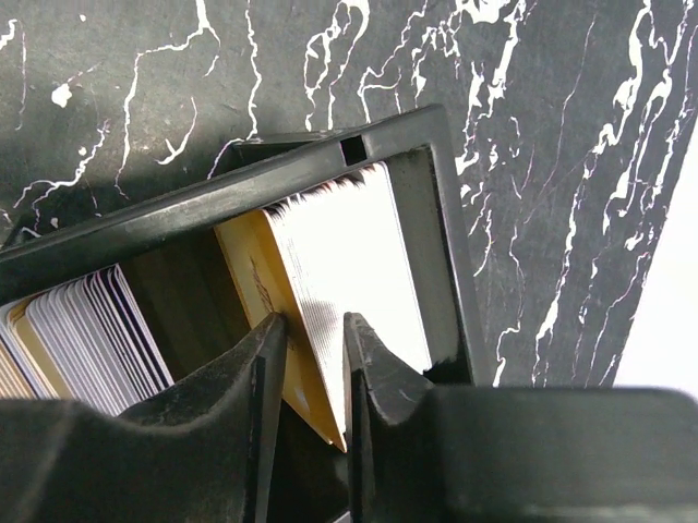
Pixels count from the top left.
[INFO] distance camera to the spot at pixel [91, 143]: 15.9 cm.
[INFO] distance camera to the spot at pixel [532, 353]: 31.8 cm.
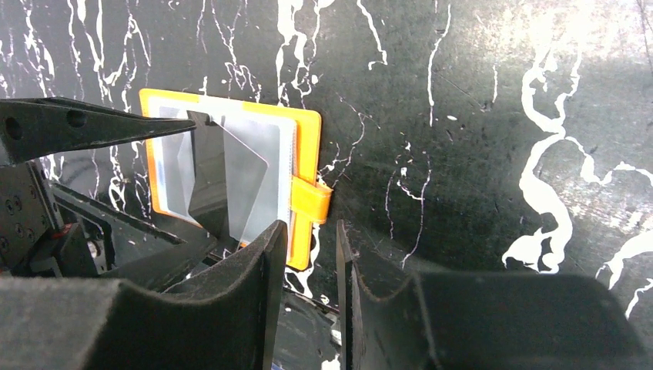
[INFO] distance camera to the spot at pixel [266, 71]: 20.7 cm.
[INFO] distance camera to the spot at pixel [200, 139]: 23.4 cm.
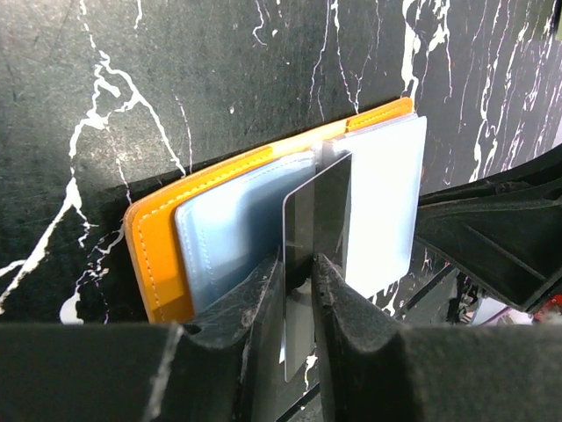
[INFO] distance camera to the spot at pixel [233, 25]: 11.2 cm.
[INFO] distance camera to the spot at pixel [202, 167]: 12.0 cm.
